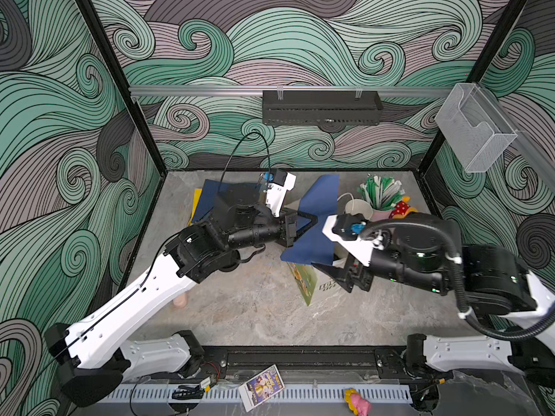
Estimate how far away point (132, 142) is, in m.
1.042
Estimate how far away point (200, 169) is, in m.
1.271
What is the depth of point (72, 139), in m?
0.735
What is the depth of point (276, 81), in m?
0.966
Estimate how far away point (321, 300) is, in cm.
85.6
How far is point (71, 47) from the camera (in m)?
0.739
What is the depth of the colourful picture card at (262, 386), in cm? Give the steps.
Physical size ≈ 10.5 cm
Edges: (243, 398), (280, 375)
Size in pixels = √((280 - 243)² + (398 - 375)²) = 44 px
Focal length ≈ 270 px
Distance from the camera = focal length · physical size / size in pixels = 270 · 10.5 / 44 = 64.4 cm
